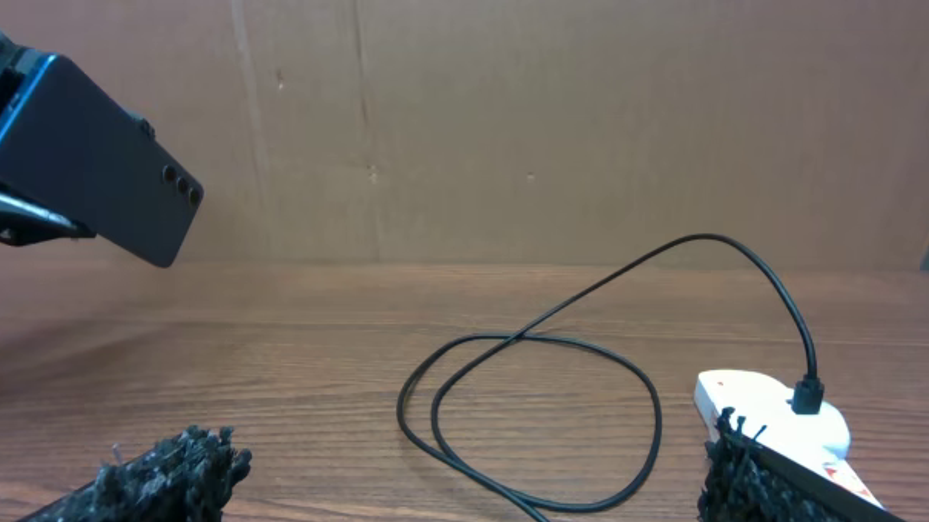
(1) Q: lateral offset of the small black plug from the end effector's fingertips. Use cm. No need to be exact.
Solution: 19 centimetres to the right
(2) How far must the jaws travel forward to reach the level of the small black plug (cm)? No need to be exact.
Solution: 16 centimetres
